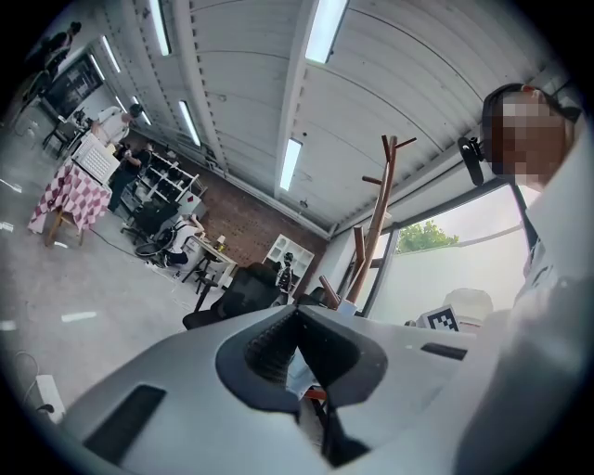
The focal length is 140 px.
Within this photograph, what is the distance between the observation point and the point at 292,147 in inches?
68.90

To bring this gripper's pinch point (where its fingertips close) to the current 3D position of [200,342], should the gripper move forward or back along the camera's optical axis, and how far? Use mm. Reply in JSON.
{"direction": "back", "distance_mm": 54}

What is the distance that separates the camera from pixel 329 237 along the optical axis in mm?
3661

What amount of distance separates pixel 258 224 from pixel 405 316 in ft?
11.733

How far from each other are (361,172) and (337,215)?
1453 mm

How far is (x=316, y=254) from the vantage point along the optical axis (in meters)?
3.780

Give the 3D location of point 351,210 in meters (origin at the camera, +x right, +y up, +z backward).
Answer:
(1.185, 0.594, -2.862)

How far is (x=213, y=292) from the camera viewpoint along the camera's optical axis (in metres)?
2.572

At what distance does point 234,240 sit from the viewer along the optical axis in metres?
3.504

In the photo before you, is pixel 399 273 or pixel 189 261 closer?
pixel 399 273

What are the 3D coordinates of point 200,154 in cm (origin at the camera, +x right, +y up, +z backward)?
(-275.1, 241.9, -325.5)

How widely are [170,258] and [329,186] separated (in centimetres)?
335.1

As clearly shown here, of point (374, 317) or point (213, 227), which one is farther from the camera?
point (213, 227)

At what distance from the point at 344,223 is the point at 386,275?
1.749 m

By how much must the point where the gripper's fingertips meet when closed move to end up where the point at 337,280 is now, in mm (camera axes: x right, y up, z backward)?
(787, -774, -2466)

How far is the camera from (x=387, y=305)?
1468 millimetres

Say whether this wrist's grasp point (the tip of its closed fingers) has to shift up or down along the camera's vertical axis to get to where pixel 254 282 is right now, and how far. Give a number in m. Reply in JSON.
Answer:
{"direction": "down", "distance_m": 0.407}

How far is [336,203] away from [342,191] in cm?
44.4

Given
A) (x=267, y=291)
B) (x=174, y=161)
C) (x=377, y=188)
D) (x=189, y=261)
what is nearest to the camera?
(x=267, y=291)

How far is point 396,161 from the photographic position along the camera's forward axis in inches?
57.99

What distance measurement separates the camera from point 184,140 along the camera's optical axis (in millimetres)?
3013

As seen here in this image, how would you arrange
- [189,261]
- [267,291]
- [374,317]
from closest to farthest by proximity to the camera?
[267,291]
[374,317]
[189,261]

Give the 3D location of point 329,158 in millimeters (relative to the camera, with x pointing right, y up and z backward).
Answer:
(538, 1264, -2017)

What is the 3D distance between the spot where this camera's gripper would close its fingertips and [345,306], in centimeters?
17.8

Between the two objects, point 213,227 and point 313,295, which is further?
point 213,227

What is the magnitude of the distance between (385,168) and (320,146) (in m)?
1.884

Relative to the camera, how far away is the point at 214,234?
3.442 meters
